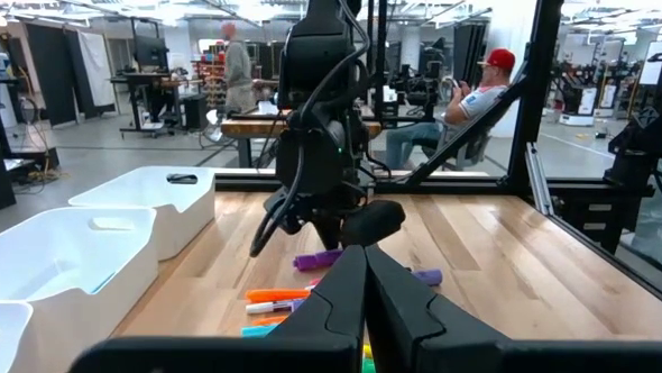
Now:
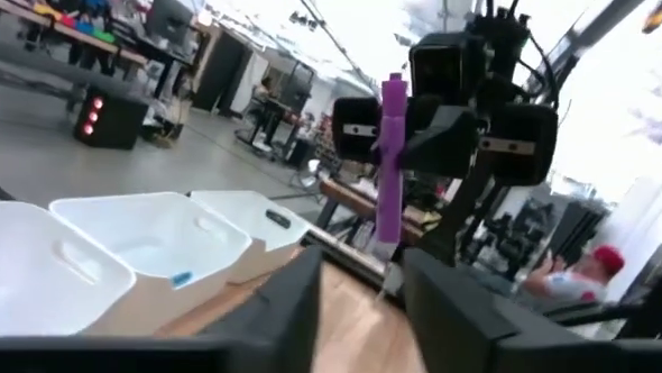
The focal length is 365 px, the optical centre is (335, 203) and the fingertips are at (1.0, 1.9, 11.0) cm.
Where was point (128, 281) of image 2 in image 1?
[27, 314]
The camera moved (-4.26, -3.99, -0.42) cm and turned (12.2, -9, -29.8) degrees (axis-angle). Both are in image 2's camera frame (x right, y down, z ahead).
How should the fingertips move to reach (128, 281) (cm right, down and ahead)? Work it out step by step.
In image 1: (27, 314)
Lens distortion: small
Without the rotation = (27, 314) rotated by (-12.2, 9, 29.8) degrees = (72, 236)
Shift in x = 72 − 128 = -56 px
Pixels from centre = 72 − 335 = -263 px
Depth = (focal length × move right − pixels from centre × move ahead) / shift = (365 × (-4.26) − (-263) × (-0.42)) / (-56) = (-1554.9 − 110.46) / (-56) = -1665.36 / (-56) = 29.7 cm
Right of the camera ≈ -17.1 cm
Down from the camera ≈ 6.4 cm
Offset = (right, down, depth) − fingertips = (-17.1, 6.4, 29.7) − (1.0, 1.9, 11.0) = (-18.1, 4.5, 18.7) cm
Between the fingers? no
